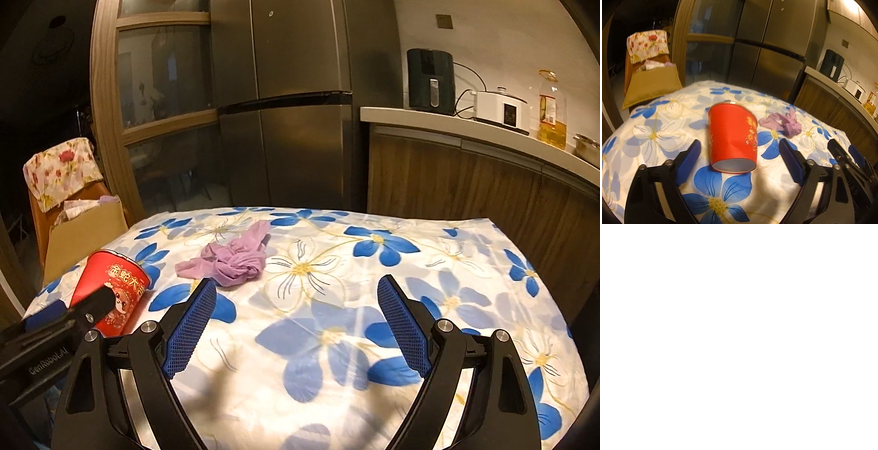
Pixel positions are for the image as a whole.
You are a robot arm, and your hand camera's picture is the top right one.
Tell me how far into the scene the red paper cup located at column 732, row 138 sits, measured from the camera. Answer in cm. Estimated at 11.3 cm.
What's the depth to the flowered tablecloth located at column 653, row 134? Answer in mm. Somewhere near 129 mm.
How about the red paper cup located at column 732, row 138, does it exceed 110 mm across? No.
